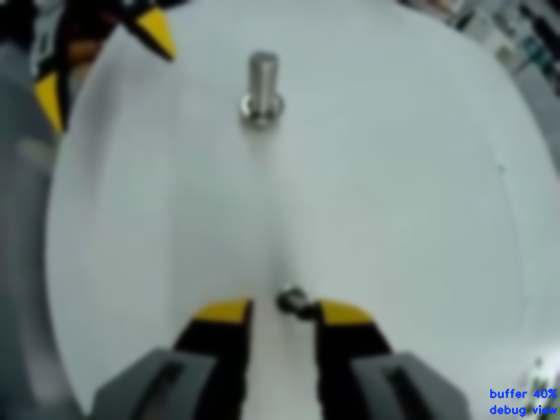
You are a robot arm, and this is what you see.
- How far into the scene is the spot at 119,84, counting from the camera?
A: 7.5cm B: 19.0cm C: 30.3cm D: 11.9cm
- B
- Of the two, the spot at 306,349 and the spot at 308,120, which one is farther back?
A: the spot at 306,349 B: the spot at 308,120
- B
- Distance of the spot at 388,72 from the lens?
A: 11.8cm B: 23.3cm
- B
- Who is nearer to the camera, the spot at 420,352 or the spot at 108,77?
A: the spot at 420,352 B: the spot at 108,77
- A
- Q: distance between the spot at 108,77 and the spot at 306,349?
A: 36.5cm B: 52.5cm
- A
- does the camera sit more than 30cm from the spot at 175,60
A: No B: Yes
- A
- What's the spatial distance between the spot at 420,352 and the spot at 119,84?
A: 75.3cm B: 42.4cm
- B
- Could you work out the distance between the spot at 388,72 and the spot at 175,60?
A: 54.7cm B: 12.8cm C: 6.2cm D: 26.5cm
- D
